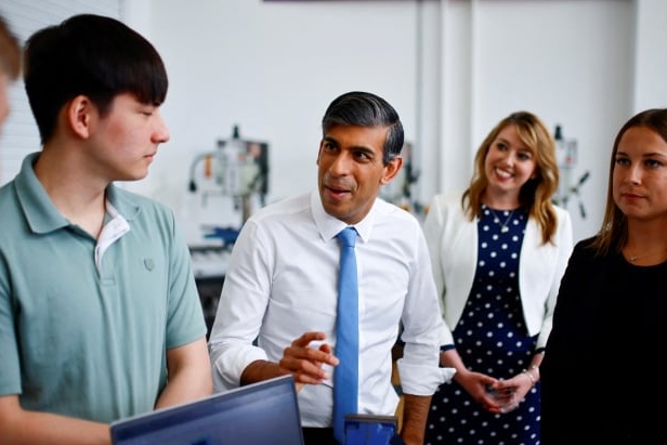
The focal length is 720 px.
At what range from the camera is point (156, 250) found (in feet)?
4.13

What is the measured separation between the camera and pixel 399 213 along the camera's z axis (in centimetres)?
187

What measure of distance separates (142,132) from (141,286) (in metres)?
0.25

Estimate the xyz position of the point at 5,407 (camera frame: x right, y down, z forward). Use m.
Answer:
(-0.47, 0.27, 1.04)

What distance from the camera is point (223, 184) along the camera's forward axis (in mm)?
4225

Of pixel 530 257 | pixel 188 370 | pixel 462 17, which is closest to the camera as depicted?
pixel 188 370

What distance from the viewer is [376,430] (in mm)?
1297

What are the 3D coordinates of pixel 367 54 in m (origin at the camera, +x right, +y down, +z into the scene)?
(0.20, -1.00, 4.34)

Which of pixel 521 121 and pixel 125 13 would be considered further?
pixel 125 13

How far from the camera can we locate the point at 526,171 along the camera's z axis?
2398mm

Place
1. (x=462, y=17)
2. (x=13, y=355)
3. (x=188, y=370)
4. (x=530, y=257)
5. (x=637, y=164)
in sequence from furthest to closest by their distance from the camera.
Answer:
(x=462, y=17)
(x=530, y=257)
(x=637, y=164)
(x=188, y=370)
(x=13, y=355)

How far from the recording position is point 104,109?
1131mm

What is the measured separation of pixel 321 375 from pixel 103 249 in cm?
43

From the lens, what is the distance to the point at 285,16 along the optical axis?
4.39 m

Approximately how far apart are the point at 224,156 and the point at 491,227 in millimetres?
2174

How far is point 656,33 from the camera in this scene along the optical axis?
4.00 metres

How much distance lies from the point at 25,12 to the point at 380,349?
2834 mm

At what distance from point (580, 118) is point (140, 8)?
2712 mm

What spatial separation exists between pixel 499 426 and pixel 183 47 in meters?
3.12

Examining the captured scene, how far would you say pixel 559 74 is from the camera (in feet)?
13.8

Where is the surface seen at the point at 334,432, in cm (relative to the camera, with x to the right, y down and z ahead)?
(0, 47, 160)

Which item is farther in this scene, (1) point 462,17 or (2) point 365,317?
(1) point 462,17

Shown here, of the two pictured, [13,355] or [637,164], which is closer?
[13,355]
